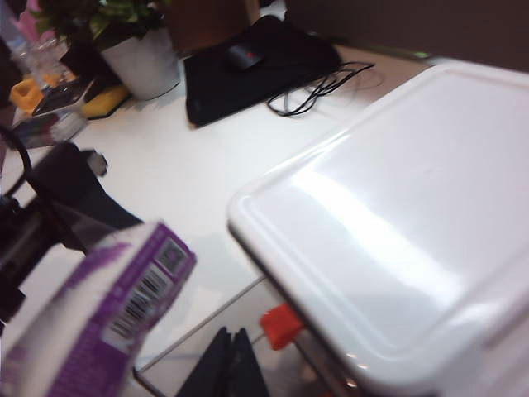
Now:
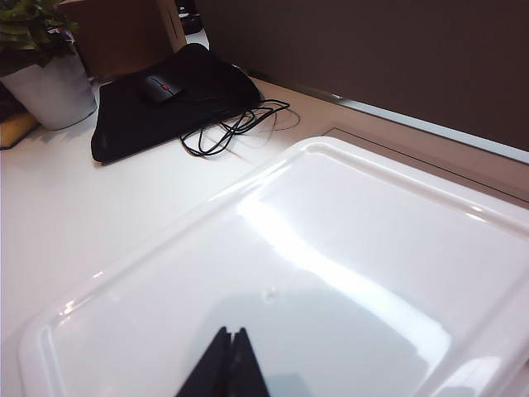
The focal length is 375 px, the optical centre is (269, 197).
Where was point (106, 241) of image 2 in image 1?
[211, 187]
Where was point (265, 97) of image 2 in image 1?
[346, 60]
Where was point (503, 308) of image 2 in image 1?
out of view
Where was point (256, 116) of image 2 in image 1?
[339, 77]
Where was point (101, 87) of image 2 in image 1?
[184, 60]
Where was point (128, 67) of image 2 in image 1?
[207, 41]
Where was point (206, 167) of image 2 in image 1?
[294, 125]
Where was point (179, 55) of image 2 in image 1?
[256, 27]
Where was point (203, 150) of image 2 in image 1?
[289, 110]
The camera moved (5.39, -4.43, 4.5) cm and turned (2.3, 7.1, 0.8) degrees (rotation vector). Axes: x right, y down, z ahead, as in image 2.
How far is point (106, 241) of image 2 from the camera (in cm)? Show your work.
Same point in image 1: (211, 187)
Lens distortion: small
Corrected for the turn = (211, 187) rotated by (-2.3, -7.1, -0.8) degrees = (162, 203)
Parallax in x = 162 - 106 = 56 px
Pixels from centre = 162 - 269 = -107 px
Depth = (focal length * move right - pixels from centre * move ahead) / parallax = (375 * 5.39 - (-107) * 4.5) / 56 = (2021.25 - (-481.5)) / 56 = 2502.75 / 56 = 44.7 cm
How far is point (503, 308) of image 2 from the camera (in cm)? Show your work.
Same point in image 1: out of view, so can't triangulate
Depth by eye: about 25.9 cm
